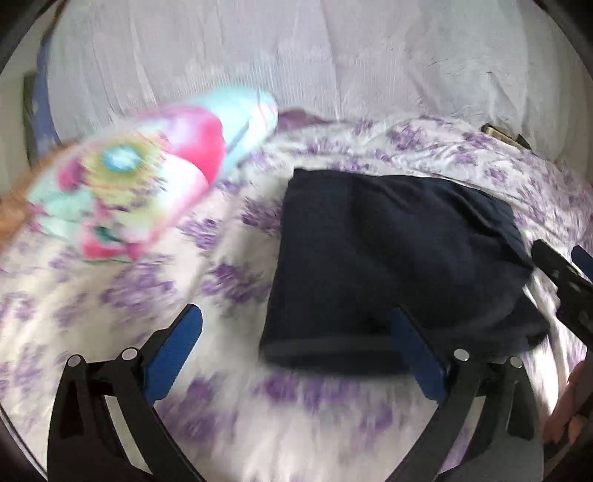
Relative to the camera, pixel column 291, row 91 sits at a depth of 0.404 meters.
Of pixel column 339, row 297 and pixel column 461, row 218, the camera is closer to pixel column 339, row 297.
From the lens, pixel column 217, row 274 is about 0.169 meters away.
Going straight from pixel column 300, row 284 to pixel column 339, row 297 covers 0.022 meters.
The image puts pixel column 159, row 92 at a depth of 0.410 meters.
The camera is separated from pixel column 436, row 295 by 0.130 meters.
